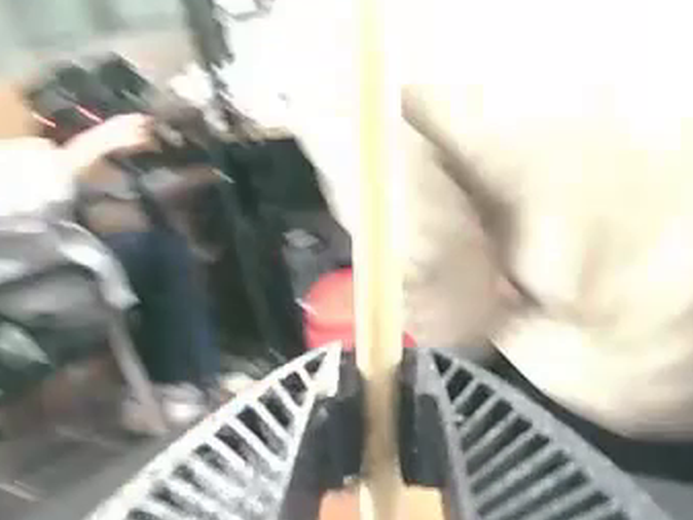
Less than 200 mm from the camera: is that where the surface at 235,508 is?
yes

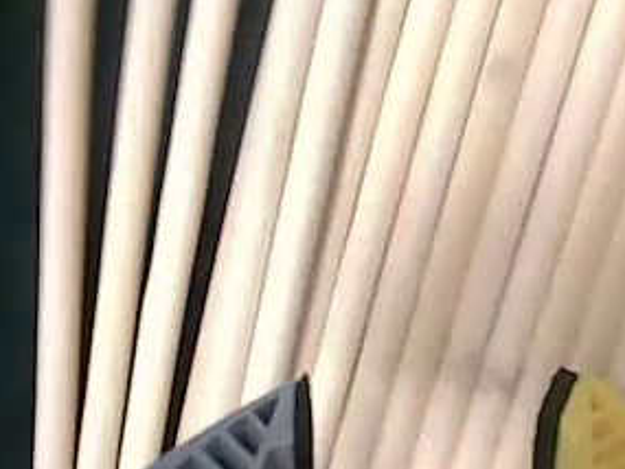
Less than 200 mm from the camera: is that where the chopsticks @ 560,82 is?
yes

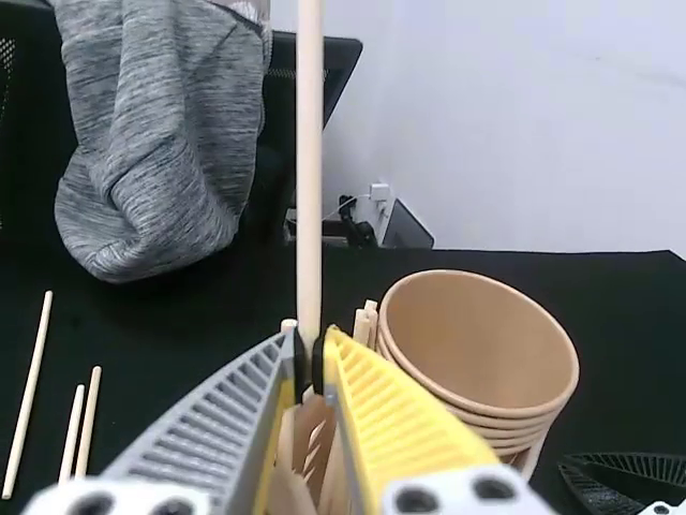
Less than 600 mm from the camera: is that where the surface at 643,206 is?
no

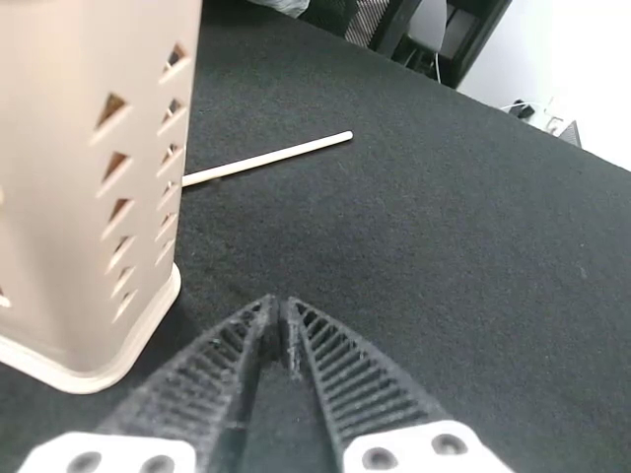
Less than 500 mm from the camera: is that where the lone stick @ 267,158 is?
yes

